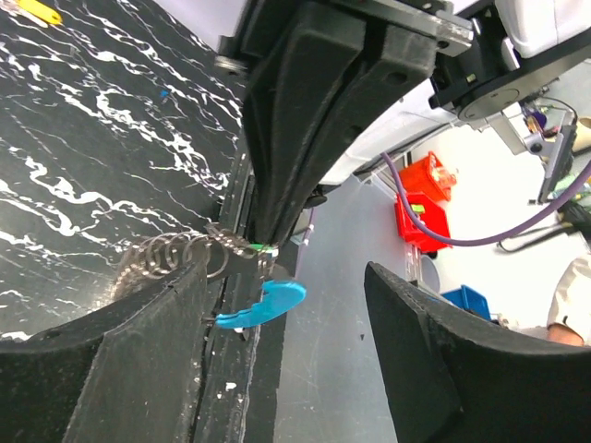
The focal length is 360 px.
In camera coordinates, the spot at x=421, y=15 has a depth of 11.9 centimetres.
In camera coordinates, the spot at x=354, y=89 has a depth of 13.3 centimetres.
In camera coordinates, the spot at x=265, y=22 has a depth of 12.5 centimetres.
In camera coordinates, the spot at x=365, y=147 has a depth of 46.0 centimetres.
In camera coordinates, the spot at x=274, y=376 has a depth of 52.3 centimetres.
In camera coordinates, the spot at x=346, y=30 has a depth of 11.3 centimetres.
